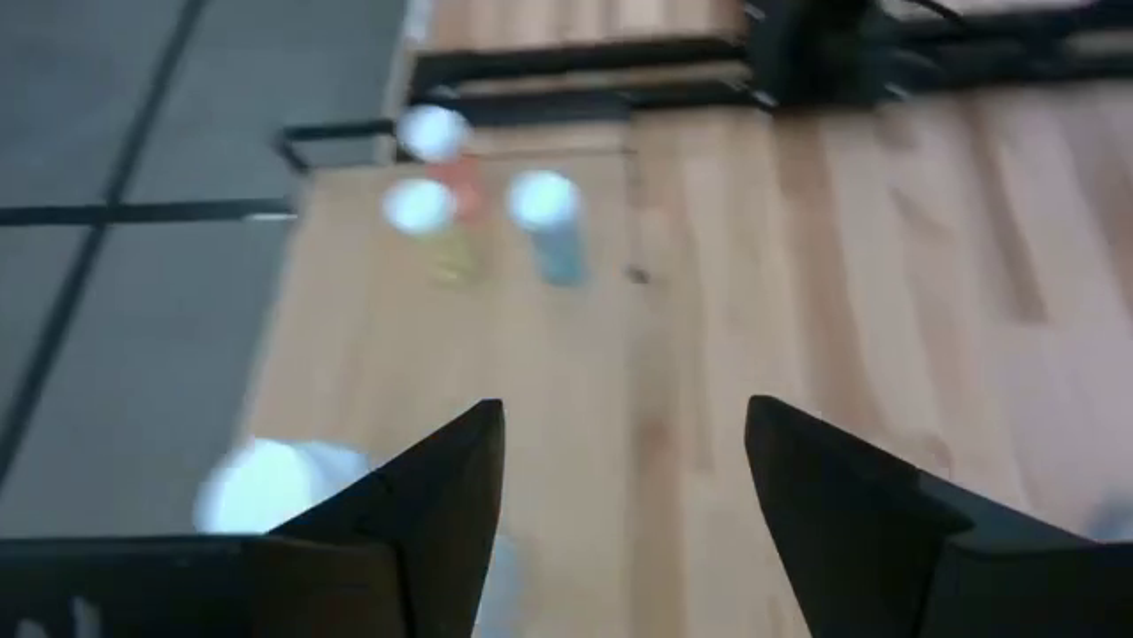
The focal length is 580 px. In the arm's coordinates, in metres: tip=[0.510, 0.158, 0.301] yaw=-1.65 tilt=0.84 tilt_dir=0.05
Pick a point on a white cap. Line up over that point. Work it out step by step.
White cap: at (434, 126)
Where the gripper would land: (657, 566)
Error right in the picture ≈ -0.089 m
Error up in the picture ≈ 0.175 m
Picture right, in the arm's axes = (cos(yaw), sin(yaw)) = (cos(-1.65), sin(-1.65)) = (-0.079, -0.997)
Picture up, in the arm's axes = (-sin(yaw), cos(yaw)) = (0.997, -0.079)
Move = error right × picture right + error up × picture up = -0.089 × (-0.079, -0.997) + 0.175 × (0.997, -0.079) = (0.182, 0.075) m
Target = tip + move = (0.510, 0.158) + (0.182, 0.075) = (0.692, 0.233) m
Length of the move = √(0.182² + 0.075²) = 0.197 m
Lined up before moving (within 0.02 m)? 0.197 ≥ 0.02, so no
